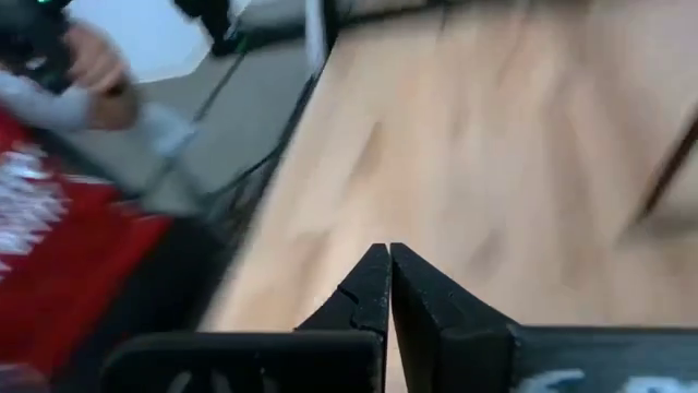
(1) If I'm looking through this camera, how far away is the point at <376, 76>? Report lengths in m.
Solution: 0.549 m.
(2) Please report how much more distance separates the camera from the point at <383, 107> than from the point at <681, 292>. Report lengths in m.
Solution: 0.237 m.
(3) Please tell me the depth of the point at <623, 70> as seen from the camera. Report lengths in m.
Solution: 0.420 m.
